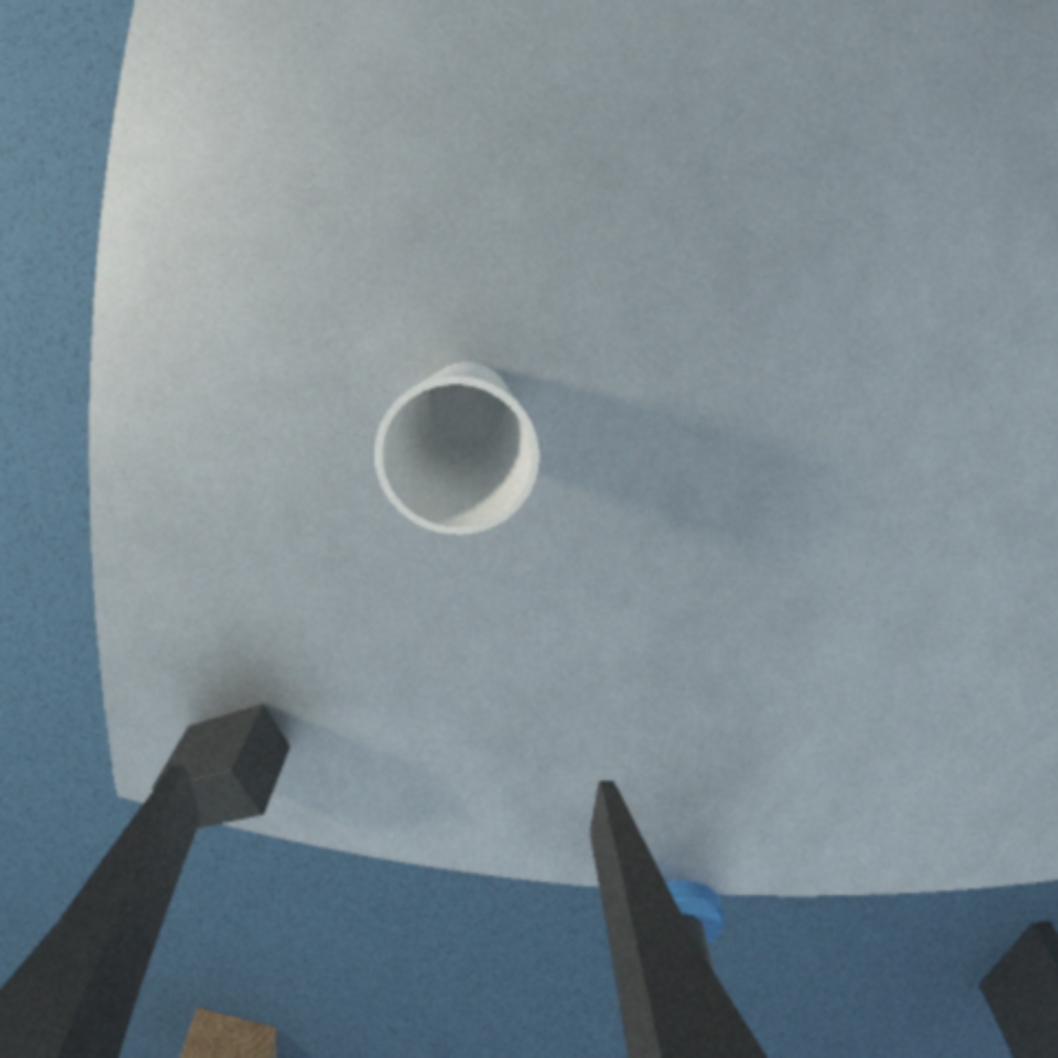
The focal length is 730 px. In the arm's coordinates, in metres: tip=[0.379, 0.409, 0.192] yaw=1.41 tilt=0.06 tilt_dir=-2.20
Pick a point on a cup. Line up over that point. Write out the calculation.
Cup: pixel (457, 450)
Where the gripper would land: (467, 409)
Error right in the image ≈ -0.005 m
Error up in the image ≈ -0.019 m
Image right, in the arm's axes = (cos(yaw), sin(yaw)) = (cos(1.41), sin(1.41)) = (0.160, 0.987)
Image up, in the arm's axes = (-sin(yaw), cos(yaw)) = (-0.987, 0.160)
Move = error right × image right + error up × image up = -0.005 × (0.160, 0.987) + (-0.019) × (-0.987, 0.160) = (0.018, -0.008) m
Target = tip + move = (0.379, 0.409) + (0.018, -0.008) = (0.397, 0.401) m
Length of the move = √(0.018² + (-0.008)²) = 0.01970 m
Lined up before the move (within 0.02 m)? 0.01970 < 0.02, so yes
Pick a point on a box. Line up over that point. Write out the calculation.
Box: pixel (232, 763)
Where the gripper would land: (467, 409)
Error right in the image ≈ -0.133 m
Error up in the image ≈ -0.200 m
Image right, in the arm's axes = (cos(yaw), sin(yaw)) = (cos(1.41), sin(1.41)) = (0.160, 0.987)
Image up, in the arm's axes = (-sin(yaw), cos(yaw)) = (-0.987, 0.160)
Move = error right × image right + error up × image up = -0.133 × (0.160, 0.987) + (-0.200) × (-0.987, 0.160) = (0.176, -0.163) m
Target = tip + move = (0.379, 0.409) + (0.176, -0.163) = (0.555, 0.246) m
Length of the move = √(0.176² + (-0.163)²) = 0.240 m
Lined up before the move (within 0.02 m)? 0.240 ≥ 0.02, so no
